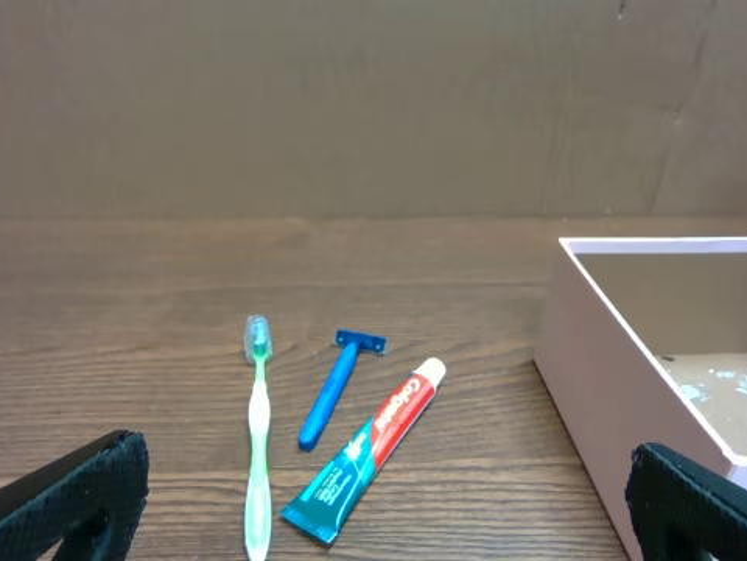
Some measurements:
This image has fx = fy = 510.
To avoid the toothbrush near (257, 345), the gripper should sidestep right.
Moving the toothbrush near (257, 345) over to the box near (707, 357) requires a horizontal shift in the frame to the right.
